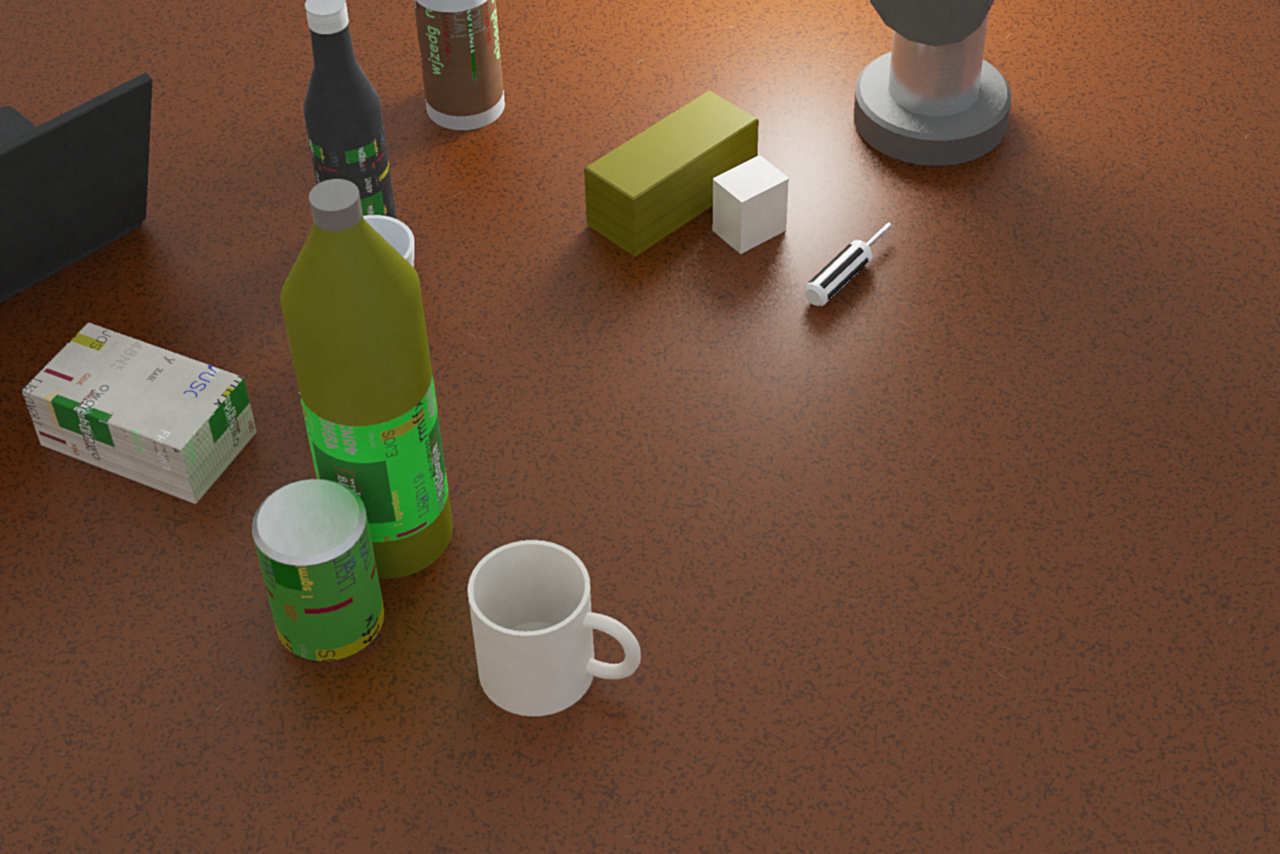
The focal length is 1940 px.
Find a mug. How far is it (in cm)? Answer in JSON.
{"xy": [537, 602], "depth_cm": 131.2}
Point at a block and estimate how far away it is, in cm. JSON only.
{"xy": [667, 172], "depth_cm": 156.7}
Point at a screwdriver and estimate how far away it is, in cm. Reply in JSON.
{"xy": [840, 270], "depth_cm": 154.3}
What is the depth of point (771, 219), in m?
1.590
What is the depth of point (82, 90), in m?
1.763
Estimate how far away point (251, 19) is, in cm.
183.5
